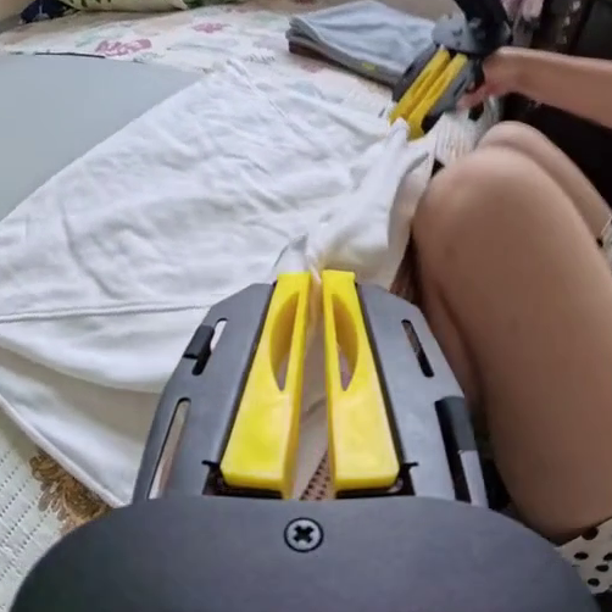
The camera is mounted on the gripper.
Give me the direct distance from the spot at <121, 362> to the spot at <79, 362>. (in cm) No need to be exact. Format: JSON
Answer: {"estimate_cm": 5}
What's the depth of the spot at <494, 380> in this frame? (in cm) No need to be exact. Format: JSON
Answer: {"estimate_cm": 36}
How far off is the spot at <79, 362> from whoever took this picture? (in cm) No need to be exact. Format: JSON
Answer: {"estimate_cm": 30}
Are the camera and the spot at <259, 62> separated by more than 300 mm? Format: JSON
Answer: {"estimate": true}
